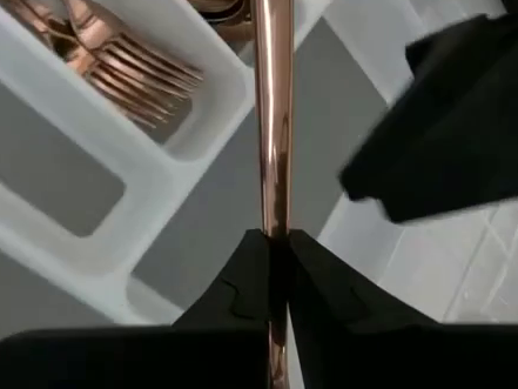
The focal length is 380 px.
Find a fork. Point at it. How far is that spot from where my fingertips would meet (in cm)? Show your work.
Where the fingertips would meet: at (272, 245), depth ≈ 10.9 cm
Fork: at (120, 48), depth ≈ 18.0 cm
Forward = object depth - fingertip depth = 18.0 - 10.9 = 7.1 cm
Right of the fingertips ≈ -6.5 cm
Down from the fingertips ≈ -8.1 cm
Total distance = sqrt(forward^2 + right^2 + down^2) = sqrt(7.1^2 + (-6.5)^2 + (-8.1)^2) = 12.6 cm
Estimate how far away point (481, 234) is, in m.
0.364
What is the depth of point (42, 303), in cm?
17.4
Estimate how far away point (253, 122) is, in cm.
23.2
